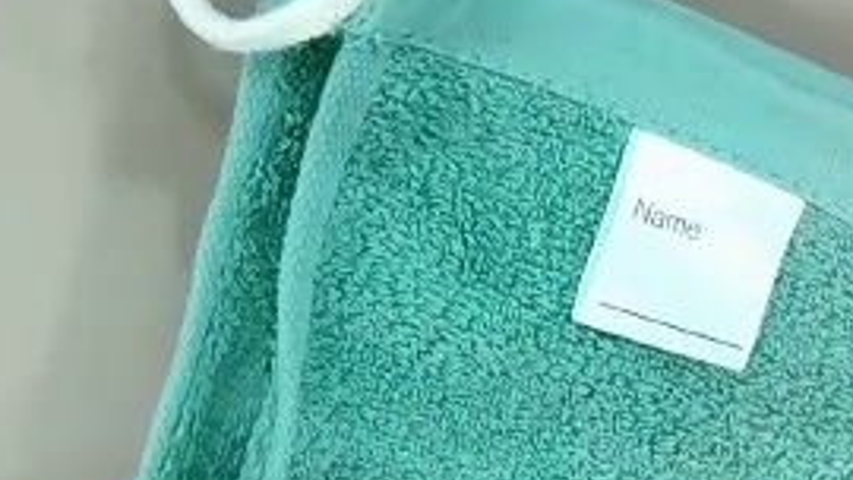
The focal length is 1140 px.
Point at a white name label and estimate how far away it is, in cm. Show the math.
Position in the image: (687, 247)
Endpoints: (657, 347), (719, 161)
Span in pixels = sqrt((719 - 657)**2 + (347 - 161)**2) = 196 px
Physical span ~ 3.1 cm
Distance from the camera = focal length * physical span / span in pixels = 1140 * 3.1 / 196 = 18.0 cm
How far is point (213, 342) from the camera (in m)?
0.17
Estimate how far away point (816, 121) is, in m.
0.17
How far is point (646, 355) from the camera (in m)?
0.18
